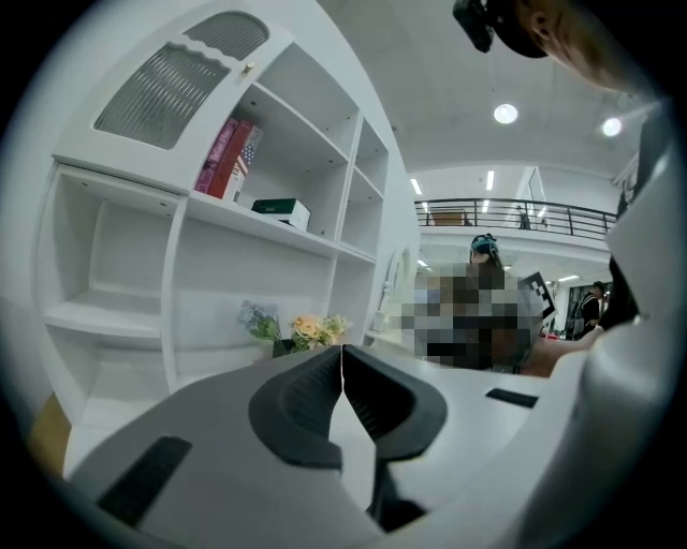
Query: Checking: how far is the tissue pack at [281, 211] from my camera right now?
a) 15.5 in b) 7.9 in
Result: a)
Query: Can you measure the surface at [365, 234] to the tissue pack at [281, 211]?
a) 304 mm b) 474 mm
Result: b)
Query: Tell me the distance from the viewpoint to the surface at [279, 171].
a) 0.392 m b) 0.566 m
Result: b)
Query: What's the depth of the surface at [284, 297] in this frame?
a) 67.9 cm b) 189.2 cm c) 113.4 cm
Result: a)
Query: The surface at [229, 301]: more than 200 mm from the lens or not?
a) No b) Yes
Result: b)
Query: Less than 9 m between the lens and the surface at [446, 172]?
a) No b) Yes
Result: b)
